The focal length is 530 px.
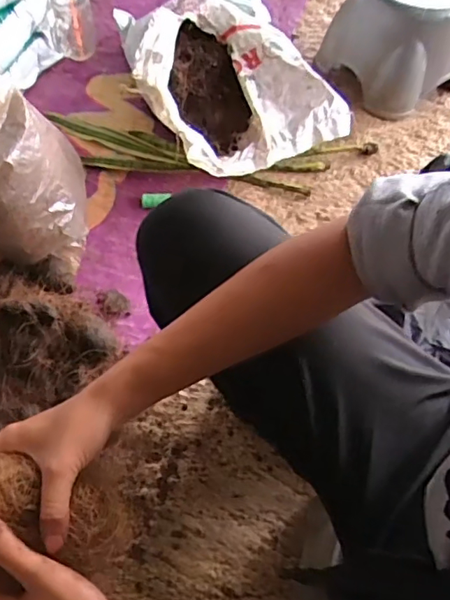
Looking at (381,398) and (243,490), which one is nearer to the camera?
(381,398)

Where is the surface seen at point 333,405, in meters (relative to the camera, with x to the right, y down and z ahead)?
(0.087, 0.088, 0.439)

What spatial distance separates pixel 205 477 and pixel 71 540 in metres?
0.39

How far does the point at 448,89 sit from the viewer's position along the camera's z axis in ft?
3.46

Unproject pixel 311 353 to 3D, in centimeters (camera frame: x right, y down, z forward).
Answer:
(6.6, 4.4, 42.1)

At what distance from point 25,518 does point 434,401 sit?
1.148 feet

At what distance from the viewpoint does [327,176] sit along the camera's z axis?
965 millimetres

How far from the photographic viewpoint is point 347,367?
43.3 cm

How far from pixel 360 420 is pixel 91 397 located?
0.736 feet

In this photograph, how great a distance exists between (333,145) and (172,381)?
2.307 ft

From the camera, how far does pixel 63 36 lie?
105.5cm

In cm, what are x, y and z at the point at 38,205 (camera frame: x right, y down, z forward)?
(-27.0, -13.4, 74.4)

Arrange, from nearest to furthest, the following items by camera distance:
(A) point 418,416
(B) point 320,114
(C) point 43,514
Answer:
(C) point 43,514
(A) point 418,416
(B) point 320,114

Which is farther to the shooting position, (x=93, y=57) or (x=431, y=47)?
(x=93, y=57)

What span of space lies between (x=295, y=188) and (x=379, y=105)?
0.23 m

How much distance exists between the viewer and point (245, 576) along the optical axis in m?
0.64

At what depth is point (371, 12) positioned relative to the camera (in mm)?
965

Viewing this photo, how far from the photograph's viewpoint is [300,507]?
2.274ft

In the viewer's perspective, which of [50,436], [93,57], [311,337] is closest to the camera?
[50,436]

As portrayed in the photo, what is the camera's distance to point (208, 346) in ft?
1.24

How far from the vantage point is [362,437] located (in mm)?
446

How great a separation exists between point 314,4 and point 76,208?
2.364 feet
